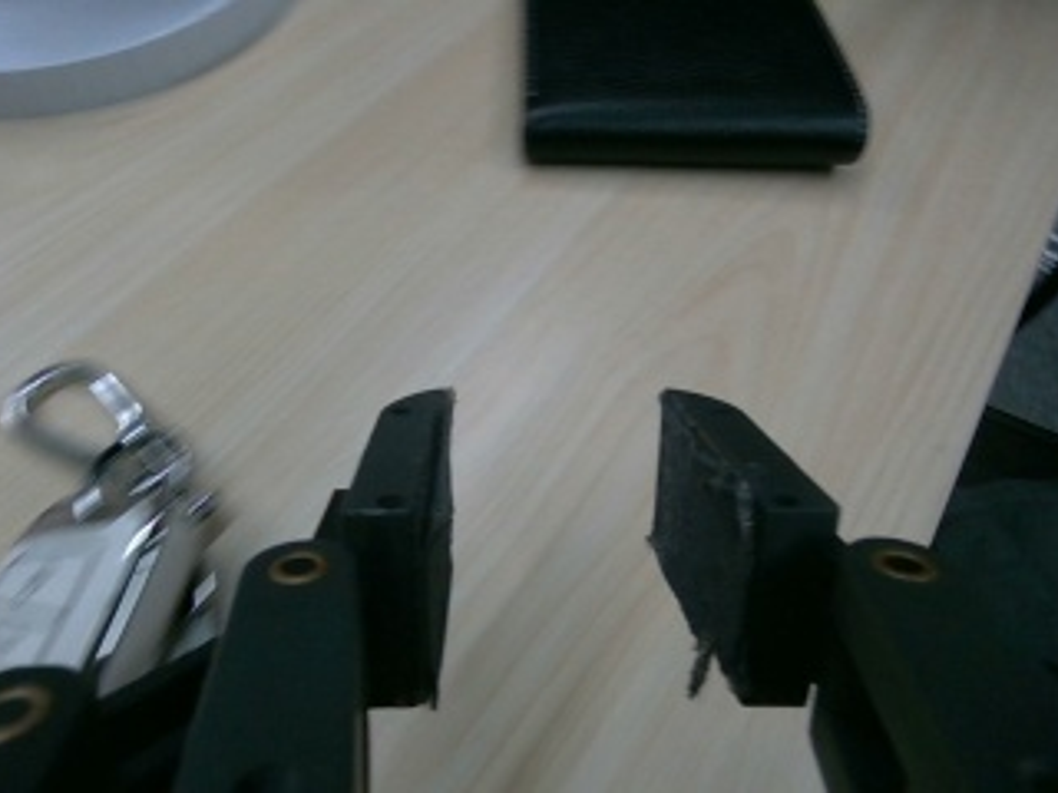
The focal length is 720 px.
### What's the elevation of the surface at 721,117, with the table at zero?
Measured up from the table, the surface at 721,117 is at 1.6 cm.

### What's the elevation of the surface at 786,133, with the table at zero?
Relative to the table, the height of the surface at 786,133 is 1.7 cm.

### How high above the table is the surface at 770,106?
The surface at 770,106 is 1.8 cm above the table.

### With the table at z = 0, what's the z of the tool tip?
The fingertips are 4.9 cm off the table.

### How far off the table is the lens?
The lens's height over the table is 14.9 cm.

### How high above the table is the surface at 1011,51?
The surface at 1011,51 is 0.0 cm above the table.

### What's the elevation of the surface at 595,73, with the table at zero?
Measured up from the table, the surface at 595,73 is at 1.5 cm.

